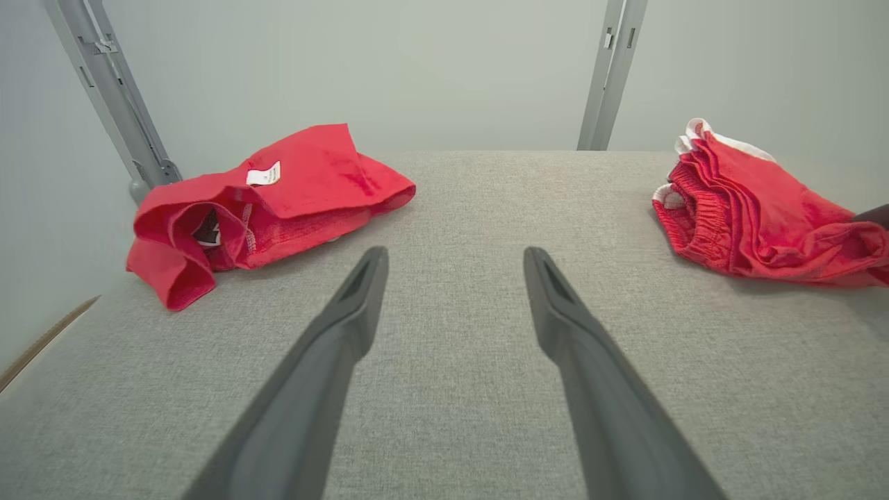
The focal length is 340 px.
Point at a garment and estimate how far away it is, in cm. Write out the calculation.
Position in the image: (217, 223)
Edges: (127, 267), (367, 157)
Size in pixels = sqrt((367 - 127)^2 + (267 - 157)^2) = 264 px
True size ≈ 21.5 cm
Distance from the camera = focal length * true size / size in pixels = 340 * 21.5 / 264 = 27.7 cm
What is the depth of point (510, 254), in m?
0.278
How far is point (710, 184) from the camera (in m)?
0.271
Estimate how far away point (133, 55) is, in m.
0.653
